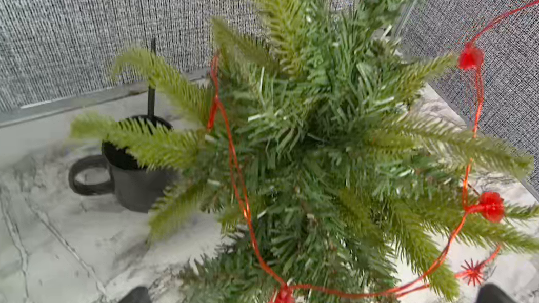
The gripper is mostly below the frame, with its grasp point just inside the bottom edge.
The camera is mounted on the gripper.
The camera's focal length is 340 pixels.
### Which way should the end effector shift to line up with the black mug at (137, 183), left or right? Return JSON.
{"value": "left"}

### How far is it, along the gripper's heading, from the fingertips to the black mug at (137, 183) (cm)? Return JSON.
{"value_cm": 25.7}

